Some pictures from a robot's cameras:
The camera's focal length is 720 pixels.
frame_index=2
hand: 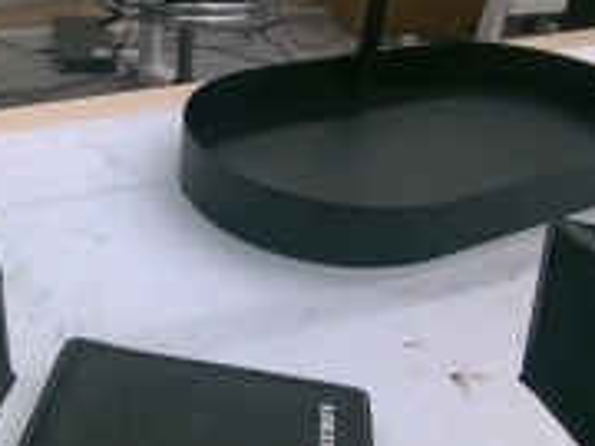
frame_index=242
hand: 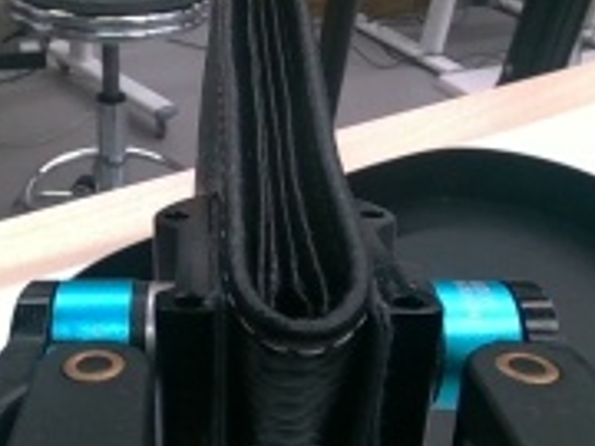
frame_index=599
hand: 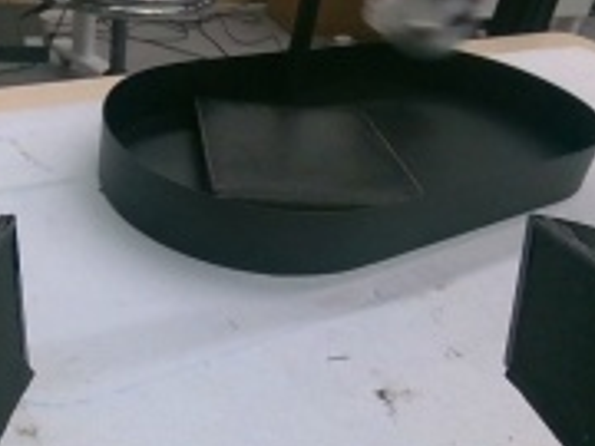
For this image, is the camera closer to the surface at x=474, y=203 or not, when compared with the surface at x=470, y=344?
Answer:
no
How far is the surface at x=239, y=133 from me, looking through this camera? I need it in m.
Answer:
Approximately 0.373 meters.
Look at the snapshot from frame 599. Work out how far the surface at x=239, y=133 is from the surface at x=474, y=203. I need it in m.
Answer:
The distance is about 0.121 meters.
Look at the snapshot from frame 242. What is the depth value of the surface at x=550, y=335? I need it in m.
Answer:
Somewhere near 0.090 meters.
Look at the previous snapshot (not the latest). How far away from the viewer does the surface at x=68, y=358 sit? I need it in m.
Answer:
Approximately 0.074 meters.
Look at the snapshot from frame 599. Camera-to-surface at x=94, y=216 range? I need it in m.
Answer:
I'd say 0.301 meters.
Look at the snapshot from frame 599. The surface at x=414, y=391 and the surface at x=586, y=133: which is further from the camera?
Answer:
The surface at x=586, y=133 is more distant.
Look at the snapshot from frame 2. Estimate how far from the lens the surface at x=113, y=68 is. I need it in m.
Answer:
Depth: 2.163 meters.
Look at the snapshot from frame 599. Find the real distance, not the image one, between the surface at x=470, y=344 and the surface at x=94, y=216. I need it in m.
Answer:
Just about 0.161 meters.
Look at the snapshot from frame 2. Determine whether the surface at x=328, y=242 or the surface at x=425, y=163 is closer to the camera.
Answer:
Closer: the surface at x=328, y=242
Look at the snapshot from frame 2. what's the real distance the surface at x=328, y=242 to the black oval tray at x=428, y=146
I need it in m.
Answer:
Around 0.144 meters, point to point.
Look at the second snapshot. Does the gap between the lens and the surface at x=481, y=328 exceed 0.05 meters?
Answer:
yes
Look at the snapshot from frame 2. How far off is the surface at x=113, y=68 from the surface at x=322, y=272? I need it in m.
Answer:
Looks like 2.009 meters.
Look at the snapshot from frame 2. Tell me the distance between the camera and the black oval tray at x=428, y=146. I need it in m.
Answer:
It's about 0.422 meters away.
